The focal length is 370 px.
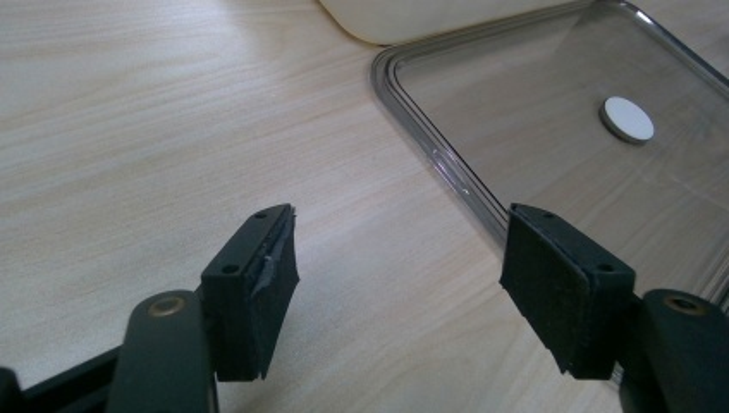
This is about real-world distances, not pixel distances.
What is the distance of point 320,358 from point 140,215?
0.266 feet

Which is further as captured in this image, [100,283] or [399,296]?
[399,296]

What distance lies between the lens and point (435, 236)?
0.16 metres

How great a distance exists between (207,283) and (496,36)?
10.14 inches

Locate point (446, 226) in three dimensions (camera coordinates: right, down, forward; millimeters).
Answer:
(36, 9, 166)

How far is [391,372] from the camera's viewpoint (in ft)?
0.42

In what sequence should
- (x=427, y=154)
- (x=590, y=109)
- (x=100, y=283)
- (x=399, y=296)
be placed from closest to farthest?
(x=100, y=283) < (x=399, y=296) < (x=427, y=154) < (x=590, y=109)

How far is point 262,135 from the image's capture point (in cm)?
16.2

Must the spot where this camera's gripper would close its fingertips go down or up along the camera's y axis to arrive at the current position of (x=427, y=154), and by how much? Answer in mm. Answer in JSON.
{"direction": "up", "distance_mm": 33}

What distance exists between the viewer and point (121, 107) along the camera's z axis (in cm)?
15.0

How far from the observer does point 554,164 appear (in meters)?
0.21

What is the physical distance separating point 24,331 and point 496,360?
0.15m

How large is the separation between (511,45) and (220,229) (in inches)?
8.96

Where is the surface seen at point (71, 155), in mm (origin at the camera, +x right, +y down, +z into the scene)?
(-108, -19, 136)

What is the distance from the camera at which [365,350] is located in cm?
13.1

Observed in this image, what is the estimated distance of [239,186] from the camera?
148mm

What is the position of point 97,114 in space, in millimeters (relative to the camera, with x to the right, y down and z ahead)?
(-106, -37, 146)

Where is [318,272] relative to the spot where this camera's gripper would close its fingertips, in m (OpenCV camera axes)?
(-0.027, 0.017, 0.026)

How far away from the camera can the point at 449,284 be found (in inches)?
5.98

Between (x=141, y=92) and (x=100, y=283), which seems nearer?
(x=100, y=283)

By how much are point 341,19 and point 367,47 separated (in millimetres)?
20

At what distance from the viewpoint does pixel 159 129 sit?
15.0 centimetres

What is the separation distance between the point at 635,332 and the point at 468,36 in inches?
8.81

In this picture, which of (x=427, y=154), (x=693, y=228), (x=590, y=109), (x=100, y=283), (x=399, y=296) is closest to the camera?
(x=100, y=283)

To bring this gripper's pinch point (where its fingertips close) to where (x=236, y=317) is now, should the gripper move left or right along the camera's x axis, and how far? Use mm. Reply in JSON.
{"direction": "left", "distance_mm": 33}

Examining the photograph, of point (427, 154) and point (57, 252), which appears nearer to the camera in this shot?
point (57, 252)

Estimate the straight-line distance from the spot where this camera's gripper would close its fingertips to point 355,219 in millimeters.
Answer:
44
